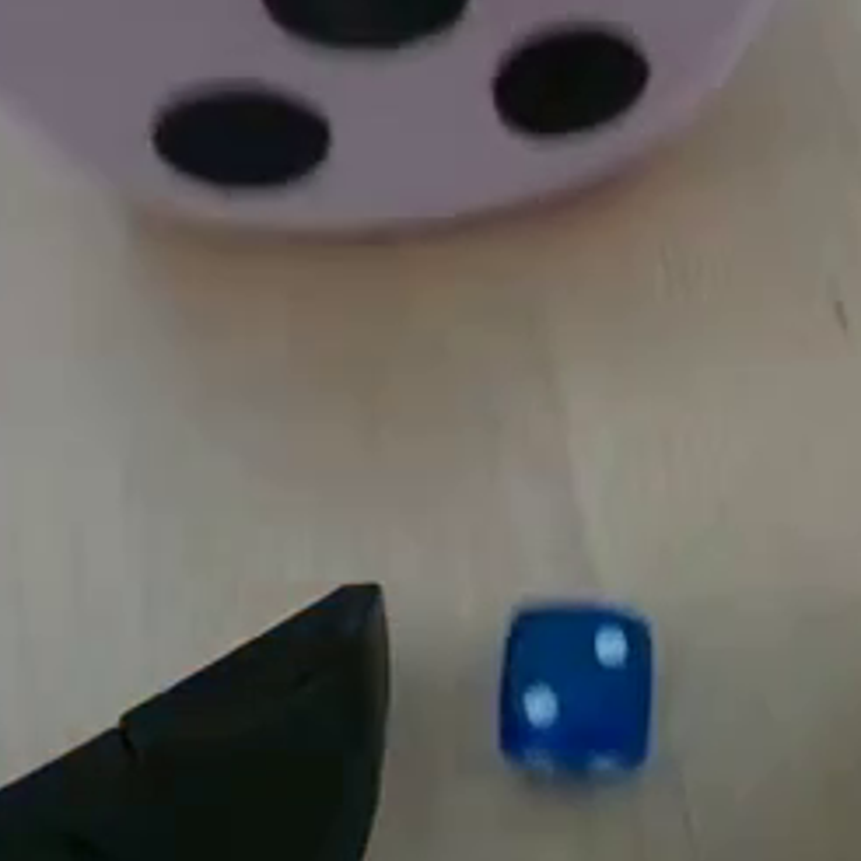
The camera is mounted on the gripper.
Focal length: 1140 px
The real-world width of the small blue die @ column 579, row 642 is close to 0.015 metres.
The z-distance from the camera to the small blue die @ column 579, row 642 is 0.111 metres.
